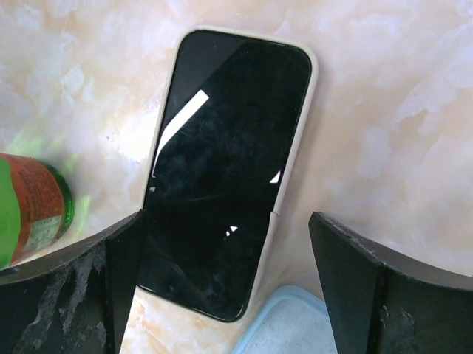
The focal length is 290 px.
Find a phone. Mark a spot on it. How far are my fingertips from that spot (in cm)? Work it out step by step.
Where the fingertips would meet: pixel (229, 218), depth: about 14.9 cm
Phone: pixel (240, 91), depth: about 14.5 cm
Forward = object depth - fingertip depth = 14.5 - 14.9 = -0.4 cm
Right of the fingertips: about 0.6 cm
Down from the fingertips: about -6.4 cm
Total distance = sqrt(forward^2 + right^2 + down^2) = sqrt((-0.4)^2 + 0.6^2 + (-6.4)^2) = 6.4 cm
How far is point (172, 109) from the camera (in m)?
0.153
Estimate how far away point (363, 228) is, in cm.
14.7
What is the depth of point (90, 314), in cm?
9.1
